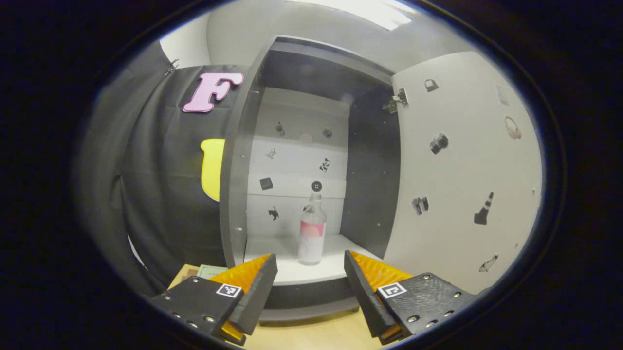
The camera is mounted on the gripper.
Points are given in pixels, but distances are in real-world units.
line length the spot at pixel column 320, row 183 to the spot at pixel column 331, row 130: 238 mm
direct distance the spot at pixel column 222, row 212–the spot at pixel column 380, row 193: 388 mm
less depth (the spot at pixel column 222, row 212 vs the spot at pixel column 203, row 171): the spot at pixel column 222, row 212
